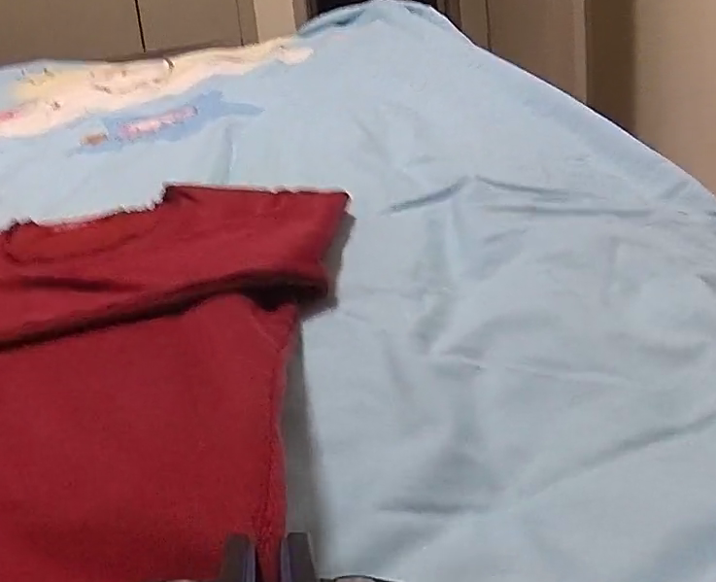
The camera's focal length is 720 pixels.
Is the spot at pixel x=124, y=395 more remote from the camera than the spot at pixel x=396, y=68?

no

Which is nearest the camera out of the spot at pixel x=592, y=477 and the spot at pixel x=310, y=165?

the spot at pixel x=592, y=477

Roughly how much farther back than the spot at pixel x=374, y=534 is the spot at pixel x=633, y=400?

about 6 cm

I need to know if the spot at pixel x=664, y=129 is closer than 390 cm to the camera.

yes

Quick check: how far is the spot at pixel x=310, y=165 from the spot at pixel x=664, y=129?

about 204 cm

